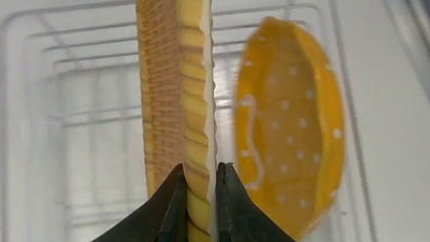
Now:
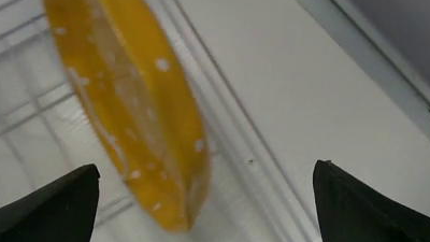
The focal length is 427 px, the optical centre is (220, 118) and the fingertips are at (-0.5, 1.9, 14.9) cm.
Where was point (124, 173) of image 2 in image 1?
[246, 180]
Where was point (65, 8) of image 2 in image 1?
[261, 50]
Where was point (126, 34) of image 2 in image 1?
[324, 107]
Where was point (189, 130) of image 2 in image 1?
[333, 181]
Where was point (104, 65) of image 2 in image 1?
[265, 98]
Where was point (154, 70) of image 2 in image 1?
[332, 136]
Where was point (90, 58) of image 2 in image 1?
[258, 89]
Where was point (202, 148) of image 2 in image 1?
[334, 196]
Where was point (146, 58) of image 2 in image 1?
[330, 127]
